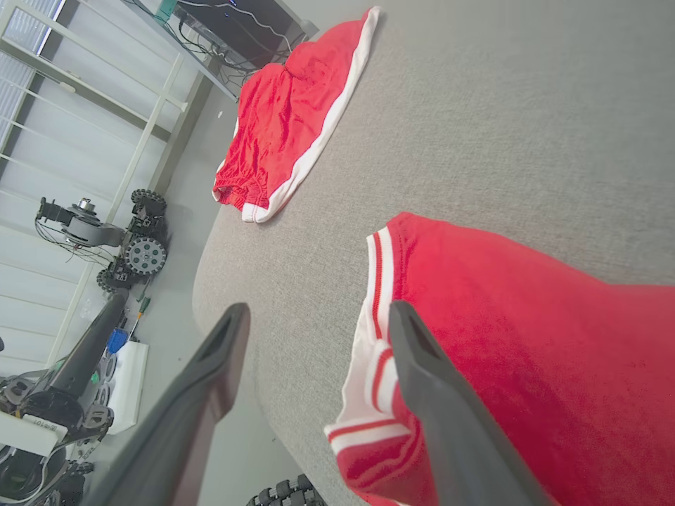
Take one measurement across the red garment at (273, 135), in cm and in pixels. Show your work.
Real size ≈ 22.9 cm
Edges: (235, 206), (332, 28)
Size in the image = √((332 − 235)² + (206 − 28)²) = 203 px
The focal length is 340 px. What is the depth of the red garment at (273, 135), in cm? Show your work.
Depth = focal length × real size / size in the image = 340 × 22.9 / 203 = 38.4 cm
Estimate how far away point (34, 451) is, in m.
0.23
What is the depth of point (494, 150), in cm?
19.8
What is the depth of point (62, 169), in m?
2.04
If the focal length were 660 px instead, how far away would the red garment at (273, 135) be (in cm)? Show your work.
Depth = focal length × real size / size in the image = 660 × 22.9 / 203 = 74.5 cm
